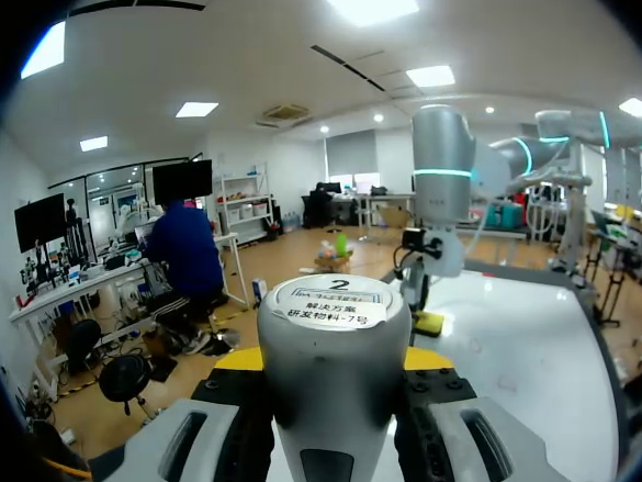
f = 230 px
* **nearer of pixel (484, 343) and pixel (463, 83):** pixel (484, 343)
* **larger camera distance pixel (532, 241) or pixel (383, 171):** pixel (383, 171)
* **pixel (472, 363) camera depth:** 29 centimetres
